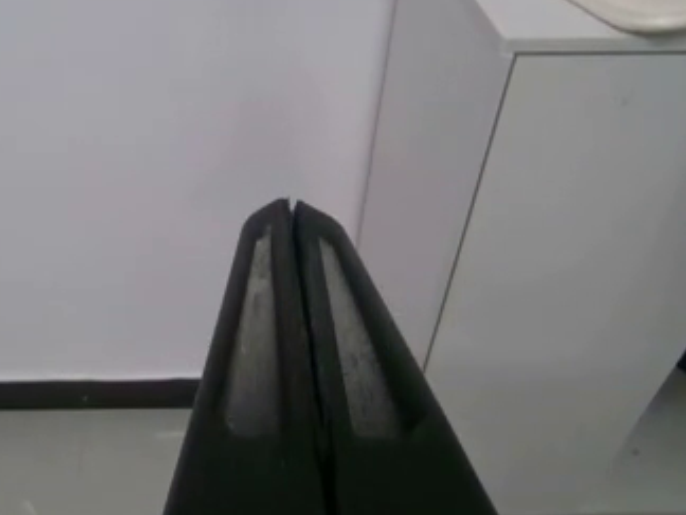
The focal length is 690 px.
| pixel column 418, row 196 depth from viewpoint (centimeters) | 57.3 |
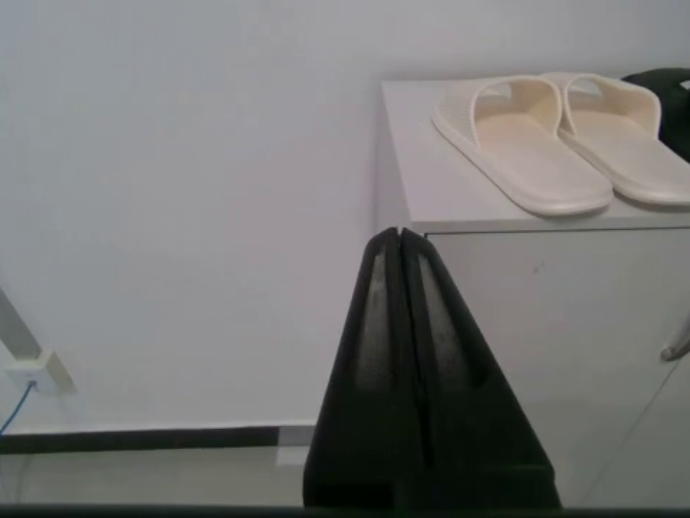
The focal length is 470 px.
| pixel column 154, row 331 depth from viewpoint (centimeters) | 65.5 |
